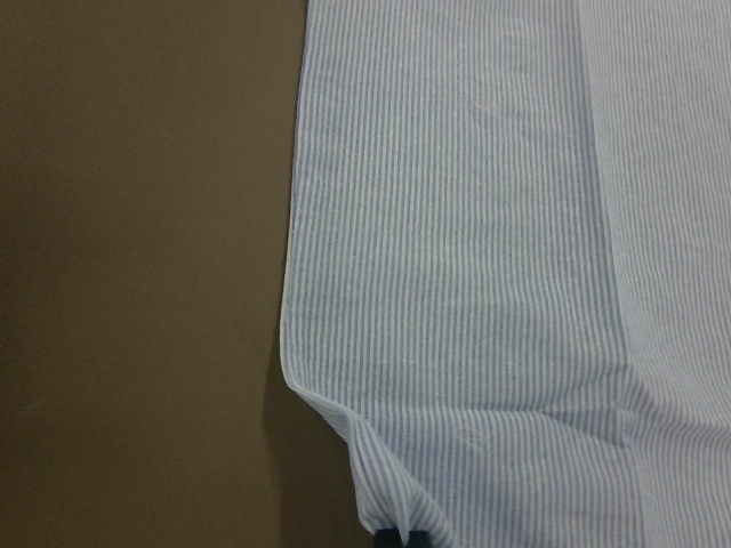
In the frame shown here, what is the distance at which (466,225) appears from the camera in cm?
22.1

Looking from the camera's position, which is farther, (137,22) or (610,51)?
(610,51)

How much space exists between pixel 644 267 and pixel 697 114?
0.09 metres

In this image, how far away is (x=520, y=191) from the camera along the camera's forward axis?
0.755ft

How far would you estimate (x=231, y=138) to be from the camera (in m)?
0.21

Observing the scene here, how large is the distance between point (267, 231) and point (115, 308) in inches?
2.41

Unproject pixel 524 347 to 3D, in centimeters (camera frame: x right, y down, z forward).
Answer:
(6.3, 2.8, 20.9)

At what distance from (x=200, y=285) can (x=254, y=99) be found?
3.24 inches

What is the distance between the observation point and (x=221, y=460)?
0.593ft

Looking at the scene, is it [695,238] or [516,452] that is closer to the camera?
[516,452]

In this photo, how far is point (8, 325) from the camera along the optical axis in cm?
18.1

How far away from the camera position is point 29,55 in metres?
0.21

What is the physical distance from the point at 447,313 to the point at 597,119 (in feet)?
0.40

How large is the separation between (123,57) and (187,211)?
7.3 centimetres

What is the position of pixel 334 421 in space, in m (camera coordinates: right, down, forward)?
(-0.011, 0.050, 0.183)

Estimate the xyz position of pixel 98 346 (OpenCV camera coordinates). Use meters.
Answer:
(-0.093, 0.024, 0.184)

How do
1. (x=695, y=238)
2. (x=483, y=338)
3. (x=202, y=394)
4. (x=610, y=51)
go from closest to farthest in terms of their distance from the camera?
(x=202, y=394) → (x=483, y=338) → (x=695, y=238) → (x=610, y=51)

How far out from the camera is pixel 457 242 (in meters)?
0.22

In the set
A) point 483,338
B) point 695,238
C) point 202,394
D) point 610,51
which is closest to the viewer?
point 202,394

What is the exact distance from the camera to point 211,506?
17.6cm

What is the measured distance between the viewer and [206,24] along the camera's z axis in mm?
227

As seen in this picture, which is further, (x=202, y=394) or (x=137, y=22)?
(x=137, y=22)

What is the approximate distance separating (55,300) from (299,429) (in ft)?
0.32
